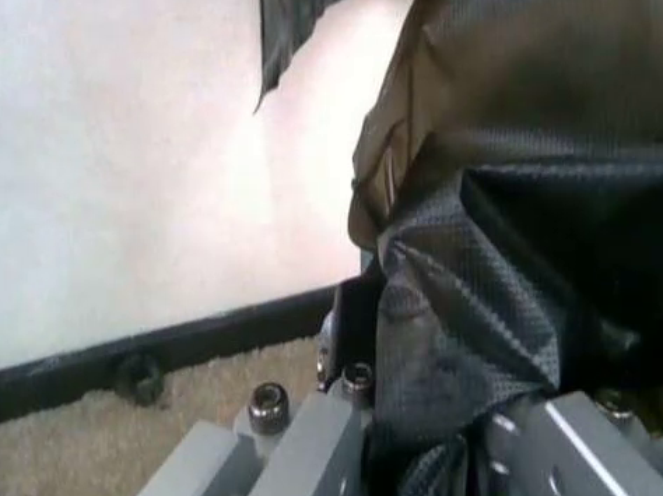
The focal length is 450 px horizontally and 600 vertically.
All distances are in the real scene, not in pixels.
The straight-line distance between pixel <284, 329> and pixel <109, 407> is 0.184 meters.
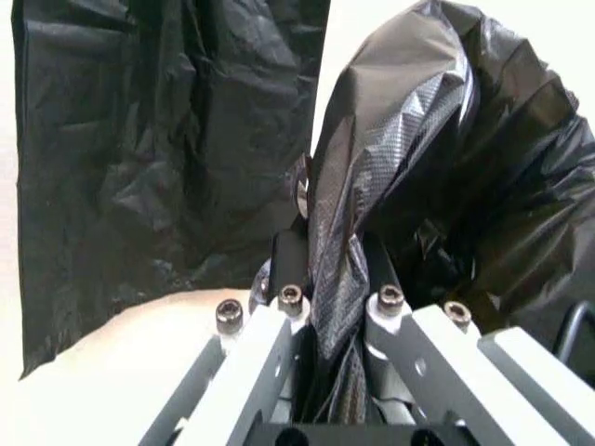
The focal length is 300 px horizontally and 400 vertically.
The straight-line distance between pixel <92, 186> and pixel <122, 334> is 0.155 meters.
